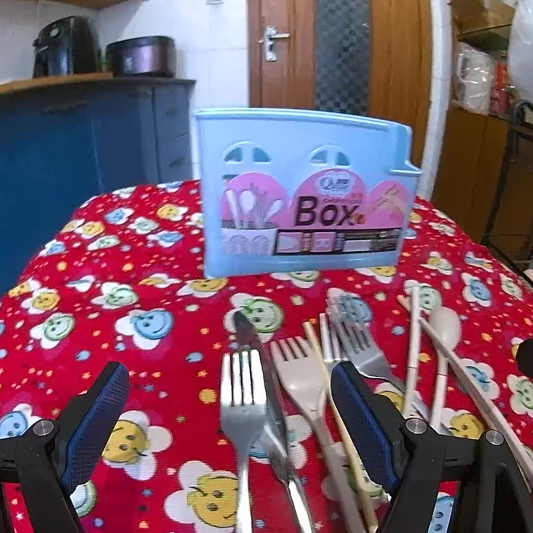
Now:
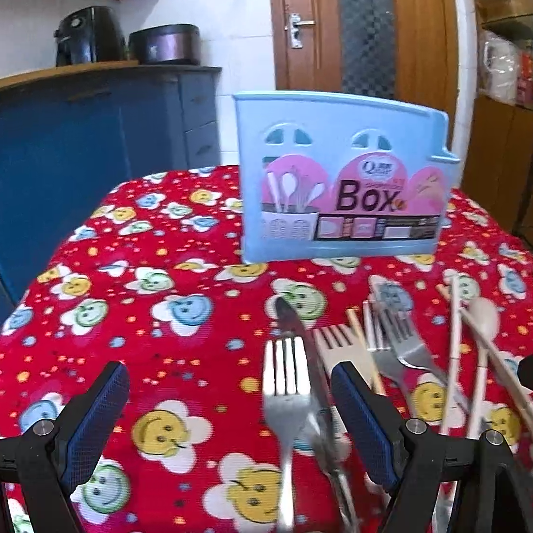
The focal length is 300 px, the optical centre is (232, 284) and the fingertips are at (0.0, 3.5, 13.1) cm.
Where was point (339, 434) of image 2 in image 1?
[294, 443]
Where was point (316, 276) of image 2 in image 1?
[274, 290]
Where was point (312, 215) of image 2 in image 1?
[271, 231]
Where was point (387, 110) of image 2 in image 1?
[346, 126]
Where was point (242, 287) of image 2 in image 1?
[201, 301]
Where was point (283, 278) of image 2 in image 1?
[242, 293]
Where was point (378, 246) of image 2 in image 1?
[337, 259]
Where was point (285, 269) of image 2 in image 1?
[244, 284]
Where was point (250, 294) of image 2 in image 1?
[210, 309]
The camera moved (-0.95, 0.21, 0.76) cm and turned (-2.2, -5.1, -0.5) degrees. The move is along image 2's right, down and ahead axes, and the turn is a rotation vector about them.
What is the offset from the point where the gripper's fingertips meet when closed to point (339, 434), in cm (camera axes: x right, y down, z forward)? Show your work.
Match in image 1: (294, 443)
Lens distortion: too large to triangulate
Depth by eye ≈ 12.8 cm
Right of the camera ≈ 5.3 cm
Down from the camera ≈ 7.4 cm
Offset = (right, down, depth) − fingertips = (5.3, 7.4, 12.8) − (0.0, 3.5, 13.1) = (5.3, 3.9, -0.3) cm
Between the fingers? no
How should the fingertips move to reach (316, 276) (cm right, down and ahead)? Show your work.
Match in image 1: (274, 290)
Lens distortion: too large to triangulate
Depth by eye ≈ 20.8 cm
Right of the camera ≈ 6.0 cm
Down from the camera ≈ -0.6 cm
Offset = (right, down, depth) − fingertips = (6.0, -0.6, 20.8) − (0.0, 3.5, 13.1) = (6.0, -4.1, 7.7) cm
Between the fingers? no
